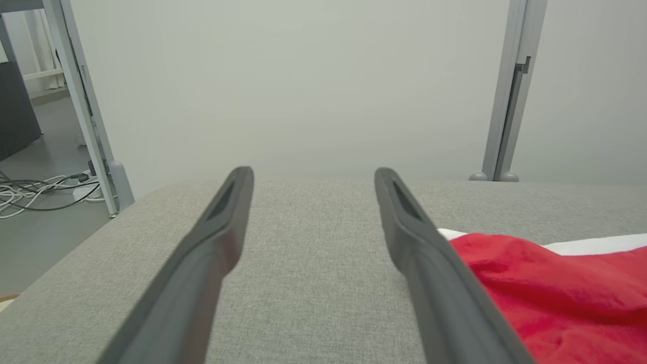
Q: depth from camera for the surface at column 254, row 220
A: The depth is 38.9 centimetres.
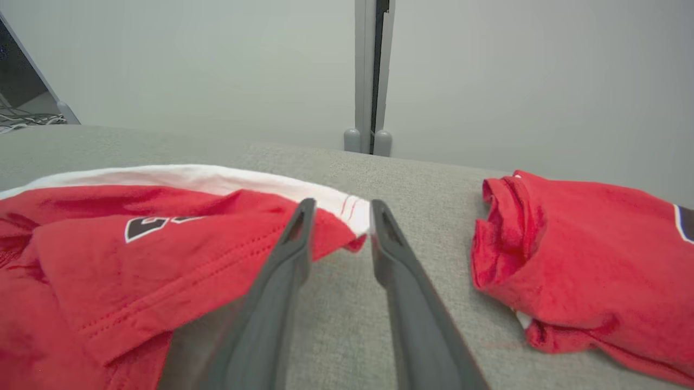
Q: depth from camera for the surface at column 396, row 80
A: The depth is 51.1 centimetres.
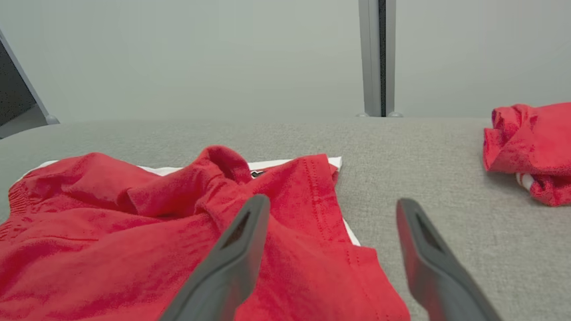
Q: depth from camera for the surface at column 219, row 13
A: The depth is 70.9 centimetres.
